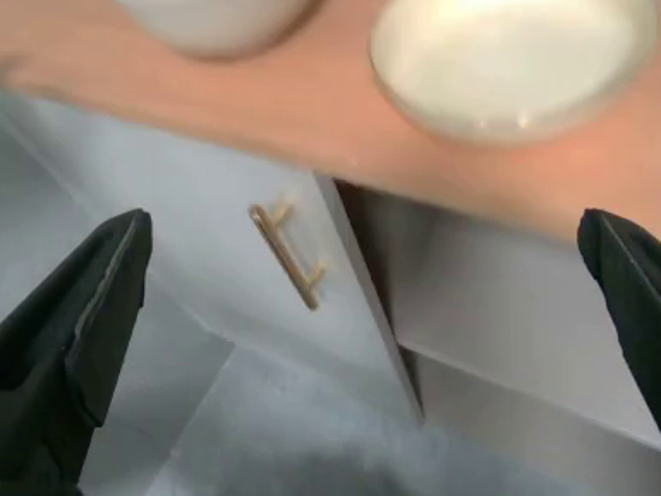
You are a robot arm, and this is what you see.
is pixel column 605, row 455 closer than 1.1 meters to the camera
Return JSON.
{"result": true}
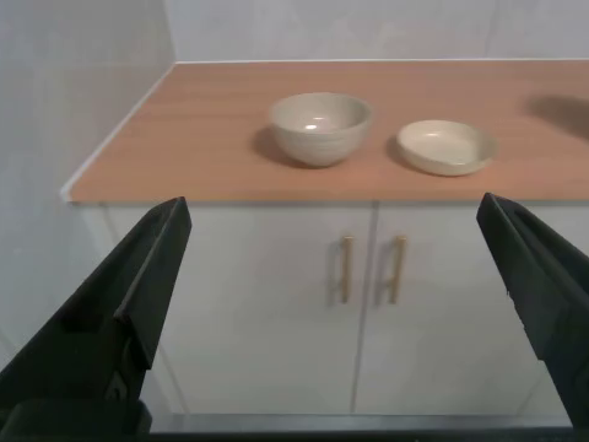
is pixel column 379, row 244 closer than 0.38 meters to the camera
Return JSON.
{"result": false}
